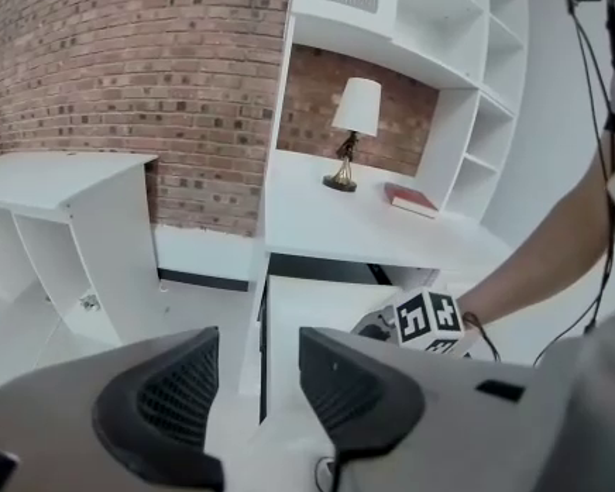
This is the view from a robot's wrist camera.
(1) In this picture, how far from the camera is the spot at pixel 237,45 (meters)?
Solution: The depth is 0.613 metres.
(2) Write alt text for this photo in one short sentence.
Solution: A gripper and a person's arm reach toward a white desk with a lamp and a red book in front of a brick wall.
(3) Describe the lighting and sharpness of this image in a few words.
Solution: Brightly lit, slightly soft and blurry
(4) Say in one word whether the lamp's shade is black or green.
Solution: White
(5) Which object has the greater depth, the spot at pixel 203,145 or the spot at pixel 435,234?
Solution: The spot at pixel 203,145 is further.
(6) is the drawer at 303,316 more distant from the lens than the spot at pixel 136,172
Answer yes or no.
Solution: no
